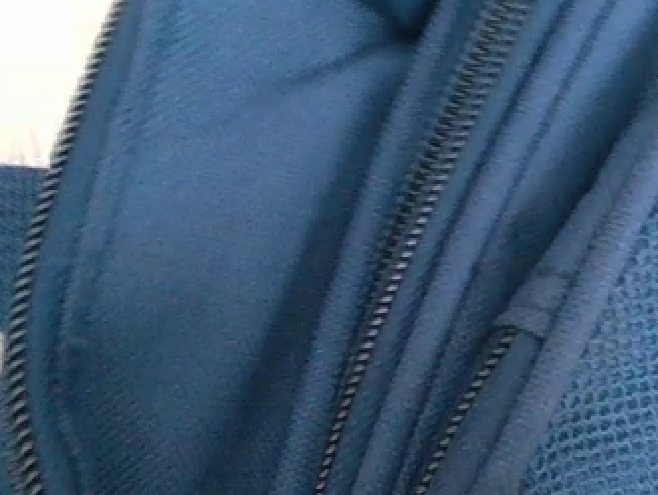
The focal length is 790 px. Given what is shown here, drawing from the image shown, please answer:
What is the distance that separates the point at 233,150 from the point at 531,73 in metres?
0.041

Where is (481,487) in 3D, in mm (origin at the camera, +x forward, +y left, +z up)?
(85, -17, -27)

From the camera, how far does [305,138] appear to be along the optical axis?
0.367 ft

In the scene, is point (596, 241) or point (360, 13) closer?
point (596, 241)

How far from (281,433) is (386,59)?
0.055 m

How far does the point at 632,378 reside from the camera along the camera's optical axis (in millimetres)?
90

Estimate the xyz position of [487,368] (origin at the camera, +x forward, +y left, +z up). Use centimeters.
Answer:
(9.1, -1.9, -1.4)

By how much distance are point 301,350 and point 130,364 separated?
22 millimetres

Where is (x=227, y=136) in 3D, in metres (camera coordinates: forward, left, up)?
(0.110, 0.013, 0.015)

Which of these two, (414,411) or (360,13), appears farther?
(360,13)

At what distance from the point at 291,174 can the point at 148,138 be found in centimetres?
1.9

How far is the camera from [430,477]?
9.0 centimetres

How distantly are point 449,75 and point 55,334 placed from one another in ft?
0.198

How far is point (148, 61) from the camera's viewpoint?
106 millimetres

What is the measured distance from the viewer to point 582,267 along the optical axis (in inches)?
3.55

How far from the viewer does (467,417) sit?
8.9 centimetres

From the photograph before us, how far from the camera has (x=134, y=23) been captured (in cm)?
10.6

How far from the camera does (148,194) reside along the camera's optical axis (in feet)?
0.346

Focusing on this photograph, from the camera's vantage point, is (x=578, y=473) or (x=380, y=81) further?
(x=380, y=81)

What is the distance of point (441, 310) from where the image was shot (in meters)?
0.093

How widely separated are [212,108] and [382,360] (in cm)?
4.1
